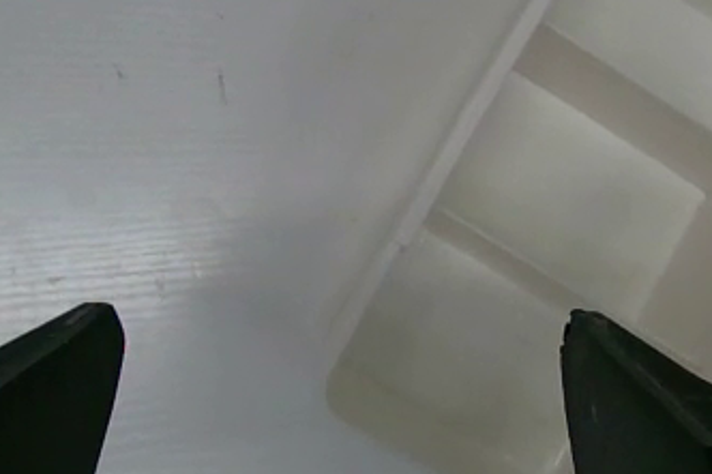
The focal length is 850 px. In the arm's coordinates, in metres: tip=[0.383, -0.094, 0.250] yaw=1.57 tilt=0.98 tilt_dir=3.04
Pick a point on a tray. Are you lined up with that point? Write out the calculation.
Tray: at (342, 333)
Spot straight below the gripper: (275, 313)
Error right in the picture ≈ 0.029 m
Error up in the picture ≈ -0.008 m
Picture right, in the arm's axes = (cos(yaw), sin(yaw)) = (cos(1.57), sin(1.57)) = (0.001, 1.000)
Picture up, in the arm's axes = (-sin(yaw), cos(yaw)) = (-1.000, 0.001)
Move = error right × picture right + error up × picture up = 0.029 × (0.001, 1.000) + (-0.008) × (-1.000, 0.001) = (0.008, 0.029) m
Goal = tip + move = (0.383, -0.094) + (0.008, 0.029) = (0.391, -0.065) m
Length of the move = √(0.008² + 0.029²) = 0.030 m
Lined up (within 0.02 m)? 0.030 ≥ 0.02, so no
